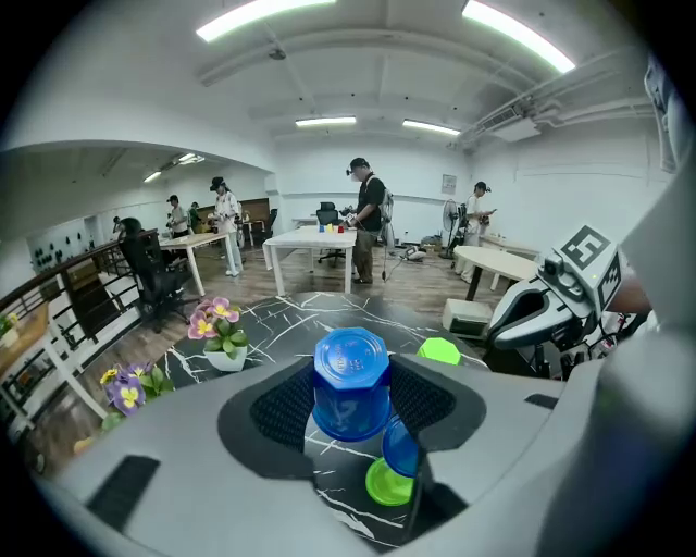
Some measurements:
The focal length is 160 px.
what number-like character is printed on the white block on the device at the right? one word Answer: 5
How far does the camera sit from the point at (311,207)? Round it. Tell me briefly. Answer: About 4.2 m.
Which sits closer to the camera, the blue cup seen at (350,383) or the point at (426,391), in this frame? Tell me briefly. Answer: The point at (426,391), I think.
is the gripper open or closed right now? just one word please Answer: open
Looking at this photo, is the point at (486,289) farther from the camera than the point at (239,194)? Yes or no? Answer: no
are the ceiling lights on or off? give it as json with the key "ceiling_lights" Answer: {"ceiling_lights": "on"}
